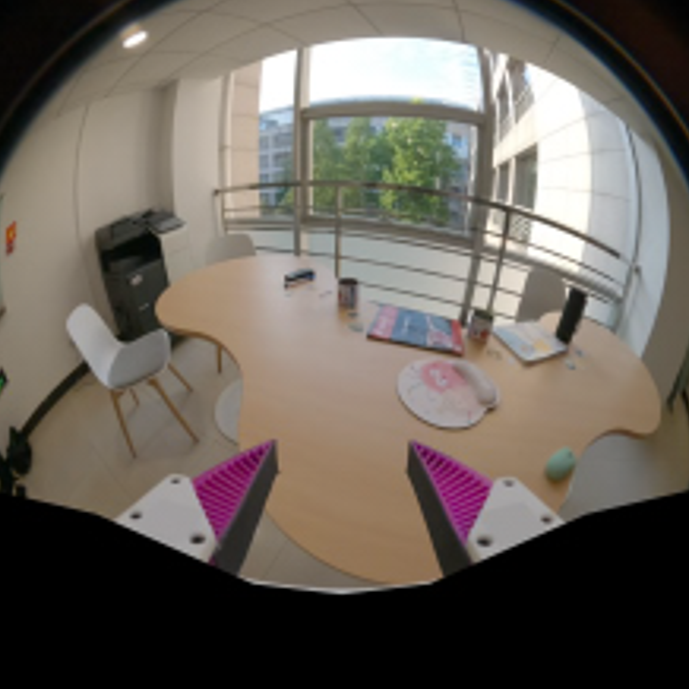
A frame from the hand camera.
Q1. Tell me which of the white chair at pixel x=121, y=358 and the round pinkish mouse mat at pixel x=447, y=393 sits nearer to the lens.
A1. the round pinkish mouse mat

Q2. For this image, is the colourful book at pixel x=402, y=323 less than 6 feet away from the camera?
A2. yes

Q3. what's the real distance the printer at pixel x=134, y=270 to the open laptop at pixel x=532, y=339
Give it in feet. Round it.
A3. approximately 7 feet

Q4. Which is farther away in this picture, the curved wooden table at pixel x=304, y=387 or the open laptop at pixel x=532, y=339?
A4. the open laptop

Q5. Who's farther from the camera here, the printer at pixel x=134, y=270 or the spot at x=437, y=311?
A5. the spot at x=437, y=311

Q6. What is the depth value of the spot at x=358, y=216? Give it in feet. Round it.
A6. approximately 7 feet

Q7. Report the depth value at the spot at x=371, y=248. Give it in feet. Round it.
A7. approximately 7 feet

